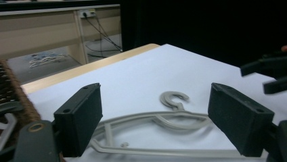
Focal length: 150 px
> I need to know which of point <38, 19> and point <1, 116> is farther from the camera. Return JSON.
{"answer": "point <38, 19>"}
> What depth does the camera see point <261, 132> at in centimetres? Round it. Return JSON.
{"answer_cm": 7}
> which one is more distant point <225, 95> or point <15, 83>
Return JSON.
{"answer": "point <15, 83>"}
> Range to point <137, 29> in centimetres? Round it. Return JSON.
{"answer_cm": 142}
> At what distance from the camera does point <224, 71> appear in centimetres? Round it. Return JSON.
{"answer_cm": 52}
